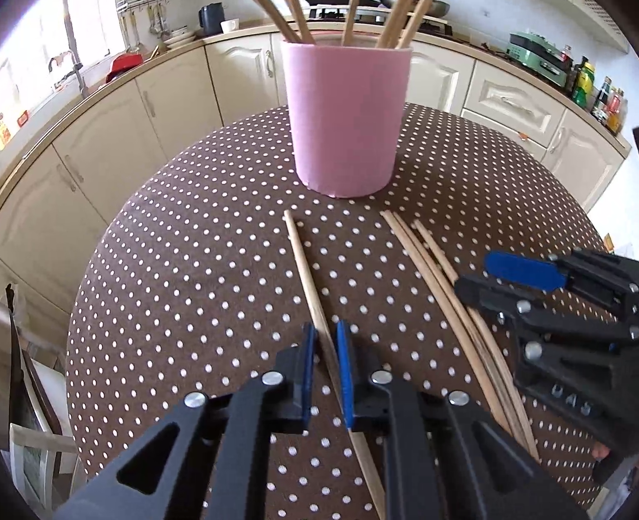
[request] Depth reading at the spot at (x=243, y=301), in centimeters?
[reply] ~13.9 cm.
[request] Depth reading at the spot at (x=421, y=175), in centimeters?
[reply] ~19.5 cm.
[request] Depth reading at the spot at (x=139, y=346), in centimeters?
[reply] ~12.1 cm.
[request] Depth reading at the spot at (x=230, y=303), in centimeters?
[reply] ~13.8 cm.
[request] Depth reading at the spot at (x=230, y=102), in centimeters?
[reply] ~111.3 cm.
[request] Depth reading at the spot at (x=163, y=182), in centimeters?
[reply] ~20.7 cm.
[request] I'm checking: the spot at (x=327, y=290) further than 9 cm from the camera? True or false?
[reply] True.
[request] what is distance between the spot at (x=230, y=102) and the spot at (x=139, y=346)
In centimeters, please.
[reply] ~139.3 cm.
